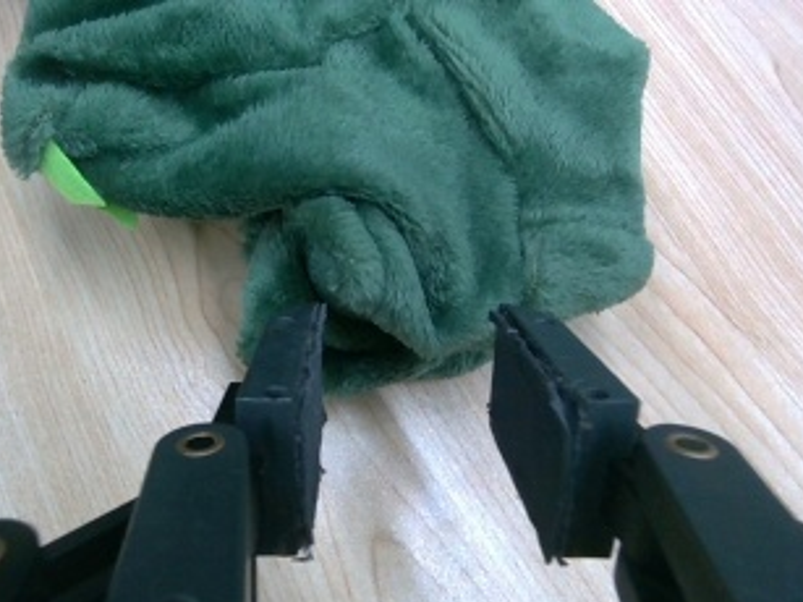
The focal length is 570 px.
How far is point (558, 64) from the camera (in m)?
0.130
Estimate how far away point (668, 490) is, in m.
0.062
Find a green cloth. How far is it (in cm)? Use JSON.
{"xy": [404, 132], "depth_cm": 11.4}
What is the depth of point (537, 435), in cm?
8.2
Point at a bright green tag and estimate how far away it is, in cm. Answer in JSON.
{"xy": [66, 179], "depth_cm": 11.9}
